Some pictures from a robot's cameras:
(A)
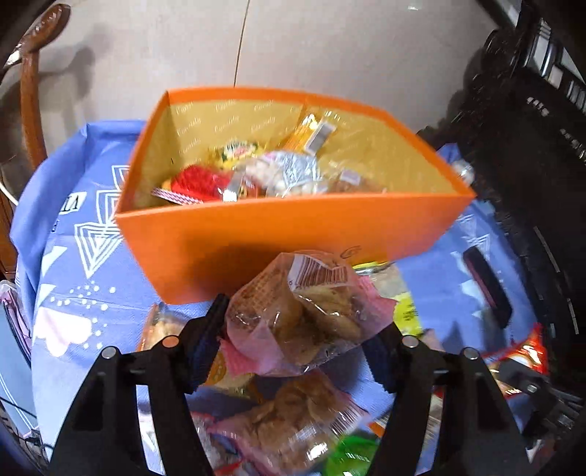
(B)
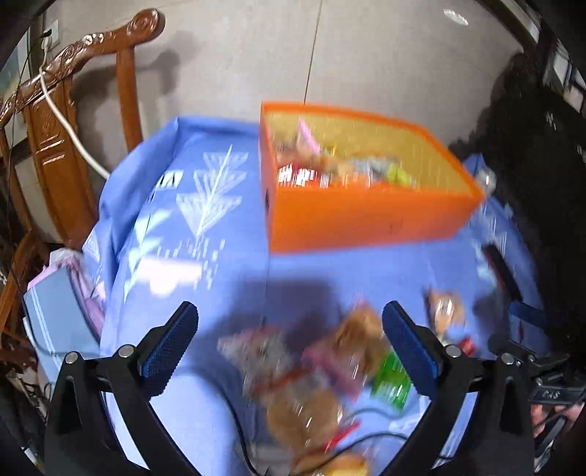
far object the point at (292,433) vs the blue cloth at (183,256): blue cloth at (183,256)
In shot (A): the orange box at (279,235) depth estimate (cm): 13
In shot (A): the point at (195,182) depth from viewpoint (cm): 17
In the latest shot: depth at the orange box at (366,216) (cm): 24
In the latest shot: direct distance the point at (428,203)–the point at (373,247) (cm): 10
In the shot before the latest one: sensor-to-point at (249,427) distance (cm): 11
